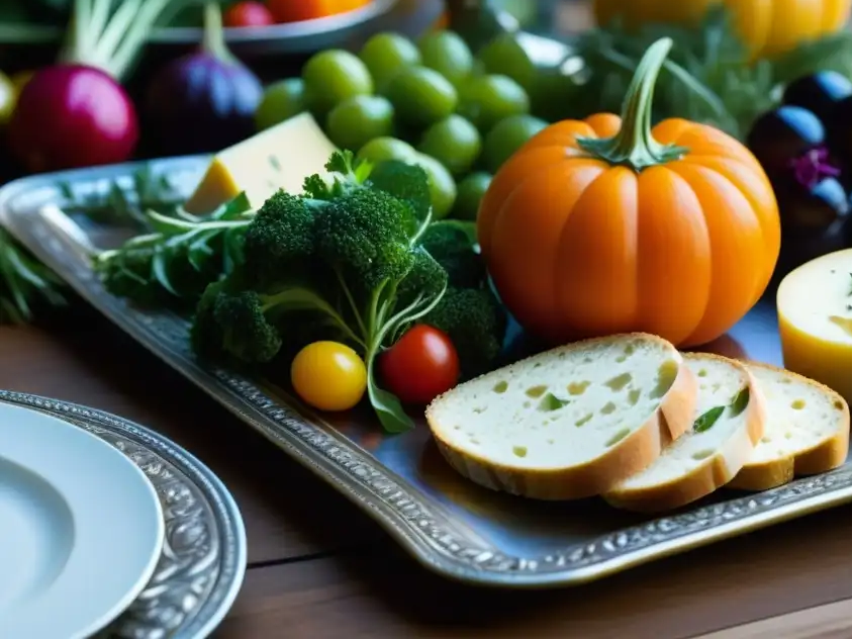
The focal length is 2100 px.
How far is the bread slice near 567,417 located from the pink radish near 88,77? Answer in a sentence.
Measured in 3D, the distance from the bread slice near 567,417 to the pink radish near 88,77 is 0.335 metres.

I'd like the distance from the camera to the pink radish near 88,77. Answer in a sentence.
The distance between the lens and the pink radish near 88,77 is 0.861 metres.

What's the depth of the bread slice near 567,417 in this frame? Answer in a sentence.
Along the camera's viewing axis, the bread slice near 567,417 is 0.612 metres out.

How much distance separates the camera from the point at 589,96? Answer in a sentence.
The photo places the point at 589,96 at a depth of 0.838 metres.

How far from the camera would you say the point at 826,506 is? Answer in a sentence.
The photo places the point at 826,506 at a depth of 0.587 metres.

What's the distance between the point at 589,96 and the point at 826,305? Answer in a sentence.
Going straight from the point at 589,96 to the point at 826,305 covers 0.202 metres.

Measure the point at 826,506 to the point at 562,260, straight line. Answer in a sentence.
Taking depth into account, the point at 826,506 and the point at 562,260 are 0.124 metres apart.

Guess how far the point at 826,305 is from the lens. Answer in a sentence.
The estimated depth of the point at 826,305 from the camera is 0.666 metres.

